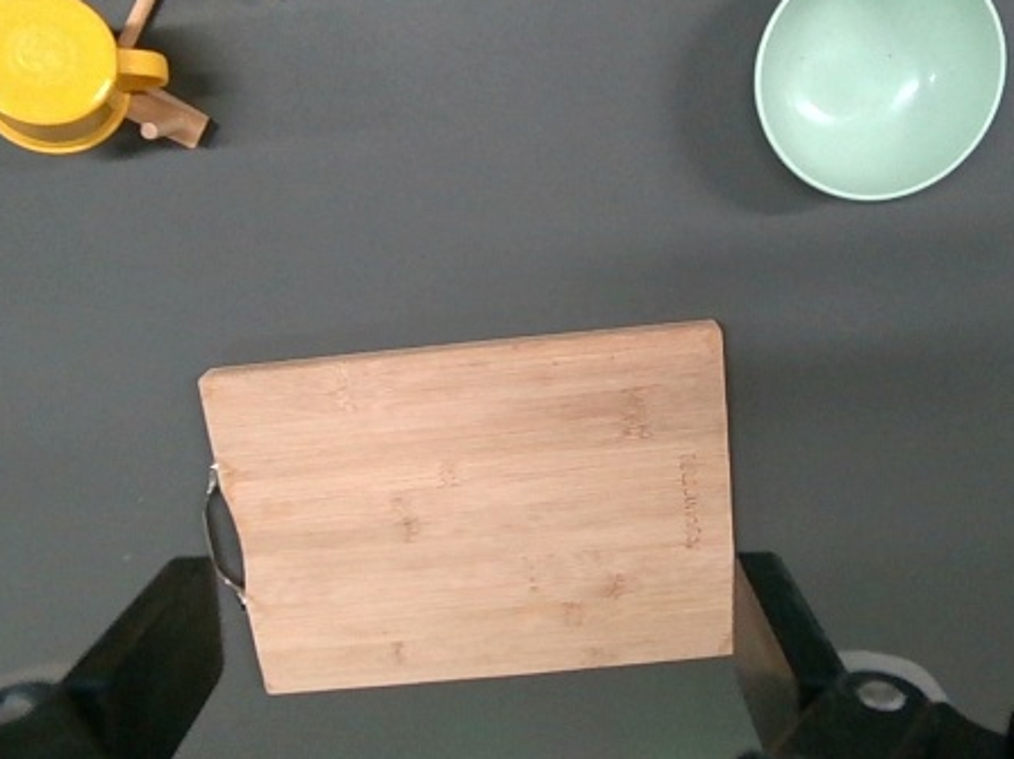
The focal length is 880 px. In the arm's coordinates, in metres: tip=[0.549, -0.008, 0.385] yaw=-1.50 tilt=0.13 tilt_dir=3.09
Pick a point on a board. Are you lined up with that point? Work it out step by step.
Board: pixel (474, 494)
Going straight down, the gripper lands at: (526, 241)
Gap right in the picture ≈ -0.038 m
Gap up in the picture ≈ -0.165 m
Picture right, in the arm's axes = (cos(yaw), sin(yaw)) = (cos(-1.50), sin(-1.50)) = (0.071, -0.997)
Picture up, in the arm's axes = (-sin(yaw), cos(yaw)) = (0.997, 0.071)
Move = gap right · picture right + gap up · picture up = -0.038 · (0.071, -0.997) + (-0.165) · (0.997, 0.071) = (-0.167, 0.026) m
Target = tip + move = (0.549, -0.008) + (-0.167, 0.026) = (0.382, 0.018) m
Distance to move = √((-0.167)² + 0.026²) = 0.169 m
Lined up (within 0.02 m)? 0.169 ≥ 0.02, so no
